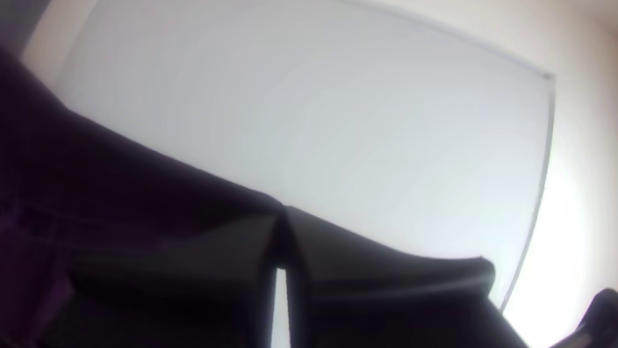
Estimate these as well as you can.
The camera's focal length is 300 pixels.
The point at column 417, row 132 sits 75.4 cm from the camera.
Between the point at column 401, row 126 and the point at column 73, row 35, the one lying at greater depth is the point at column 73, row 35.
The depth of the point at column 249, row 78 is 81.2 cm.
